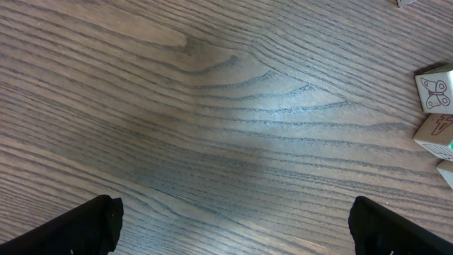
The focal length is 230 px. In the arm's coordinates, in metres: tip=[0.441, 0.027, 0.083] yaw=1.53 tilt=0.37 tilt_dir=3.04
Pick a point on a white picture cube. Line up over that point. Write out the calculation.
White picture cube: pixel (433, 137)
Where the gripper would land: (223, 160)
Error right in the picture ≈ 0.154 m
Error up in the picture ≈ 0.022 m
Picture right, in the arm's axes = (cos(yaw), sin(yaw)) = (cos(1.53), sin(1.53)) = (0.041, 0.999)
Picture up, in the arm's axes = (-sin(yaw), cos(yaw)) = (-0.999, 0.041)
Move = error right * picture right + error up * picture up = 0.154 * (0.041, 0.999) + 0.022 * (-0.999, 0.041) = (-0.016, 0.155) m
New position = tip + move = (0.441, 0.027) + (-0.016, 0.155) = (0.425, 0.182) m
Length of the move = sqrt((-0.016)^2 + 0.155^2) = 0.156 m
Lined up before moving (within 0.02 m)? 0.156 >= 0.02, so no
